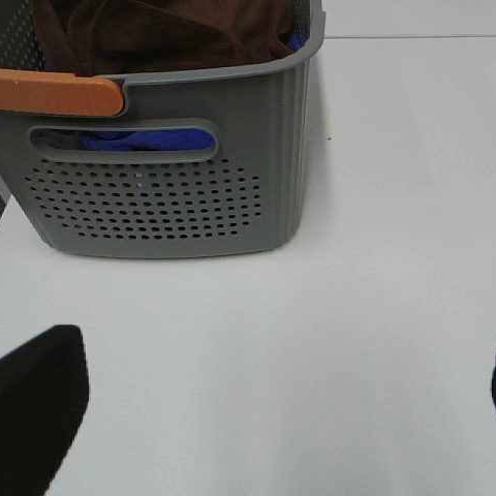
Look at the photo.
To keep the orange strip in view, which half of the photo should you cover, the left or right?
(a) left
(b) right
(b) right
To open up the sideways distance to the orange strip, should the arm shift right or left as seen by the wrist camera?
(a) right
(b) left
(a) right
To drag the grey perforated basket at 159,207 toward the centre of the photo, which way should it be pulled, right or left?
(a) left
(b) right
(b) right
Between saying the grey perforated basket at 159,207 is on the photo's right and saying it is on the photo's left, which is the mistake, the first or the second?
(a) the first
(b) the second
(a) the first
